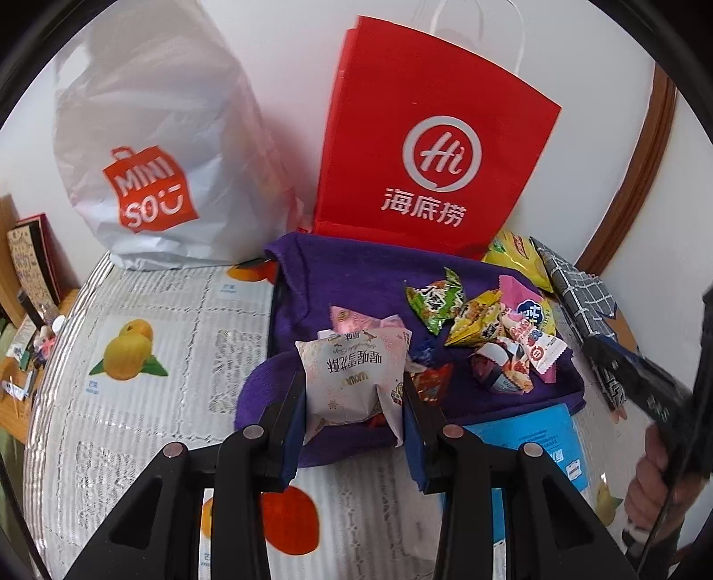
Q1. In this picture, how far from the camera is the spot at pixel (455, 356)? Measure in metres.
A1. 0.243

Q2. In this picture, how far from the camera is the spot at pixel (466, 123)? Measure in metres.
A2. 0.203

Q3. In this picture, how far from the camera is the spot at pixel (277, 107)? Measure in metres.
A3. 0.268

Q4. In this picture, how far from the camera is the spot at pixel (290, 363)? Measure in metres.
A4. 0.193

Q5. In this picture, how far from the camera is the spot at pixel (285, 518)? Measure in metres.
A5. 0.139

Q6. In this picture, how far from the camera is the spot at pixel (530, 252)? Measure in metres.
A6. 0.400

